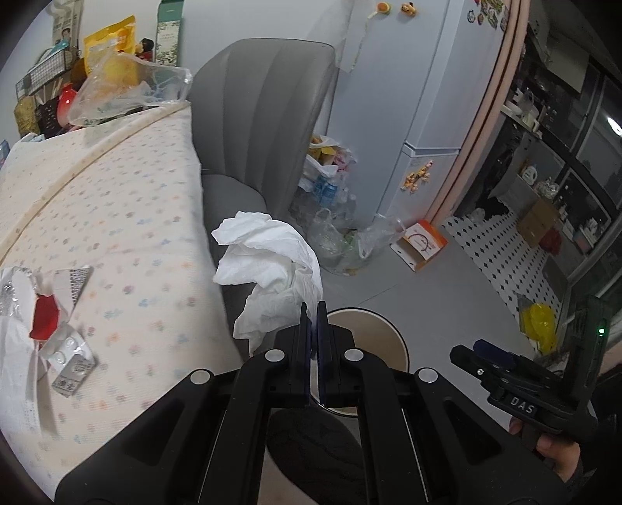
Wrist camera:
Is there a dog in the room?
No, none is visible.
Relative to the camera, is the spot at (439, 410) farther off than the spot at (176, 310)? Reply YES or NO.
NO
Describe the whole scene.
A black gripper holds a crumpled white tissue above a round bin, beside a table with a patterned cloth and some litter on it. A grey chair stands by the table, with plastic bags and a pale fridge behind it. On the right, a doorway leads to another room with a spotted floor, and a hand holds a black device in the lower corner.
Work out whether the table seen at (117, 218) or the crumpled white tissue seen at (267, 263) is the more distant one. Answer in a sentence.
That's the table.
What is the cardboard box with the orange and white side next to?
It is on the floor next to the fridge.
